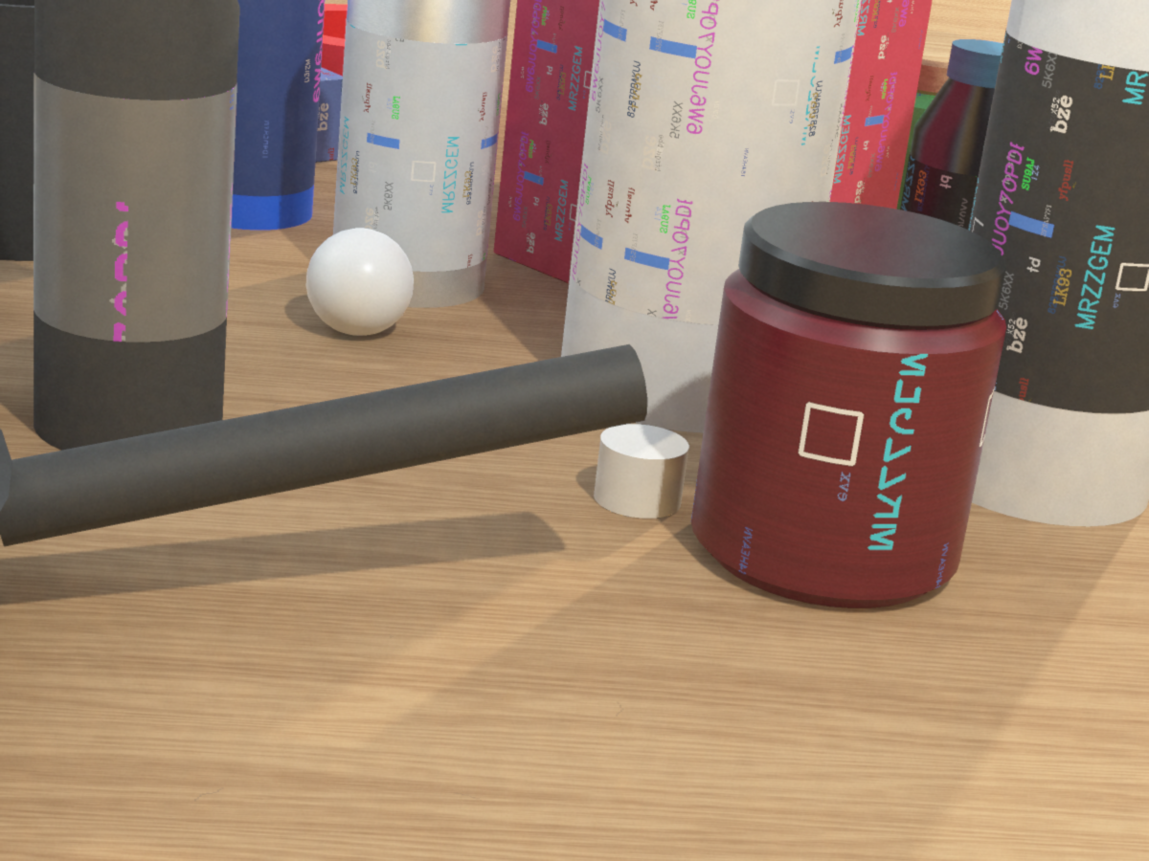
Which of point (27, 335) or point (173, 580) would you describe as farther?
point (27, 335)

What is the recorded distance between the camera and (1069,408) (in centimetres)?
64.1

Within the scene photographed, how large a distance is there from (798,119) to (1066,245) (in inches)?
3.90

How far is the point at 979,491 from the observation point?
0.663 meters

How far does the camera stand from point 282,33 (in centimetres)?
83.0

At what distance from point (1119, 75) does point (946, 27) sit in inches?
36.37

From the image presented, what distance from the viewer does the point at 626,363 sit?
0.542m

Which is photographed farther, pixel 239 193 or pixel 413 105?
pixel 239 193

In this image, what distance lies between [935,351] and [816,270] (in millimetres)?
40

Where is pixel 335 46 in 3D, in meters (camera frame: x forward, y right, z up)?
(0.992, -0.118, 0.190)

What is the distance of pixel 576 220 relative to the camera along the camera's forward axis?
0.711 meters

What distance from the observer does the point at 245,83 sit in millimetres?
834

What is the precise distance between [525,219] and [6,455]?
36.7cm

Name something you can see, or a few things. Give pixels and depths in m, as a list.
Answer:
- cap (641, 471): 0.620 m
- jar (848, 403): 0.554 m

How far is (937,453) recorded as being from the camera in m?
0.565

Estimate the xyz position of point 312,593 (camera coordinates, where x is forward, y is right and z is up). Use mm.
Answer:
(557, -73, -45)

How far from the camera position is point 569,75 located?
810 millimetres

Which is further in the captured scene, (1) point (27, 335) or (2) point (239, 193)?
(2) point (239, 193)
